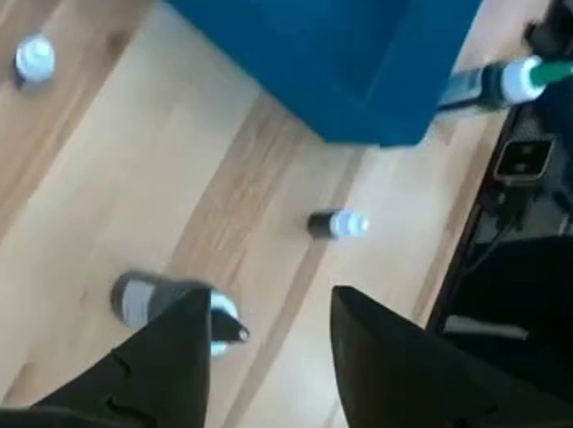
I need to move sideways to line up with the bin near (305, 7), and the move is 2 inches right.
The dark bottle near (146, 299) sits 7 inches from the gripper's fingertips.
Relative to the camera, the bin near (305, 7) sits at a depth of 15 inches.
